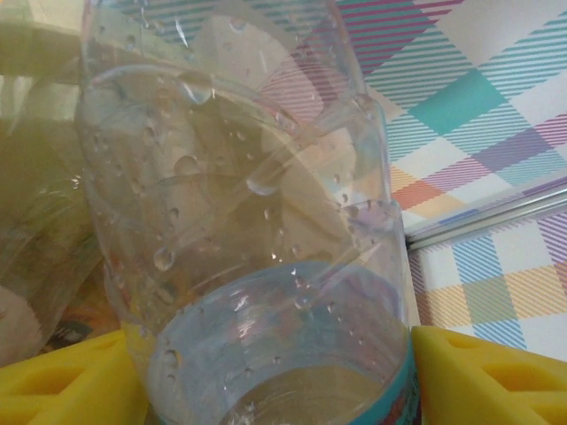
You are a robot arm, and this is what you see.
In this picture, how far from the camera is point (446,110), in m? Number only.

0.438

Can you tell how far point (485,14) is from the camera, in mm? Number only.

321

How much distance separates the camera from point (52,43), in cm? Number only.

13.1

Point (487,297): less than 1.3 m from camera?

yes

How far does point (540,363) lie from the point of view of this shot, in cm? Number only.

6.8

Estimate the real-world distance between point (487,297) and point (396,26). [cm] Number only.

62.5

